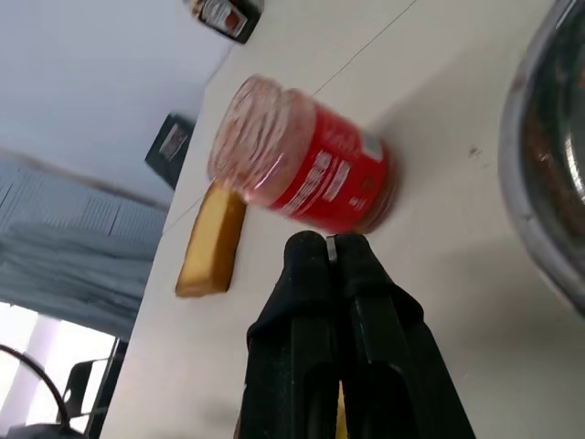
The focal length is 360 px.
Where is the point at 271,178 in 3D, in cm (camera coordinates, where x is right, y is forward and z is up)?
(-0.7, 15.5, 1.8)

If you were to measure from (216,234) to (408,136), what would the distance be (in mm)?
205

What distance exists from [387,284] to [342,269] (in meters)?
0.012

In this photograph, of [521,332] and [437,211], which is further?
[437,211]

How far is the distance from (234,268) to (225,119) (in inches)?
6.76

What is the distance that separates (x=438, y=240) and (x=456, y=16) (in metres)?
0.122

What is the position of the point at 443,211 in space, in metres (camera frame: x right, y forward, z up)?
(0.067, 0.154, 0.004)

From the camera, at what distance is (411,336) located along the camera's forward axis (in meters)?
0.066

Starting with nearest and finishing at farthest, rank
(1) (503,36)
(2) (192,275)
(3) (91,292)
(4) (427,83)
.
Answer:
1. (1) (503,36)
2. (4) (427,83)
3. (2) (192,275)
4. (3) (91,292)

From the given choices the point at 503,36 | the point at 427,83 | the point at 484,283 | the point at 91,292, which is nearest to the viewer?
the point at 484,283

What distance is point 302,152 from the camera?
151 mm

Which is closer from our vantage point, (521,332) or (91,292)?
(521,332)

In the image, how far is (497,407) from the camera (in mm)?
111

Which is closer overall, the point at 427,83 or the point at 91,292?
the point at 427,83

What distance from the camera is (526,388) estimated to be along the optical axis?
106 millimetres

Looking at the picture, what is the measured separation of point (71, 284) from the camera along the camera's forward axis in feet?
4.139

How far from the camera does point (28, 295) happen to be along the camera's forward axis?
119.7 cm

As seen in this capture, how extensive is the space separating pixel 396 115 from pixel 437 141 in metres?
0.040

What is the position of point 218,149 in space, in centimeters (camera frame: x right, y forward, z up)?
(-3.3, 17.4, 3.4)

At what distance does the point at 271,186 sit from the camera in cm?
15.7

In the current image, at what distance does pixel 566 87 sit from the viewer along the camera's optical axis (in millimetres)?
111

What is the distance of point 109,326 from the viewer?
128.5cm

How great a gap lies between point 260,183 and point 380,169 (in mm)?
58
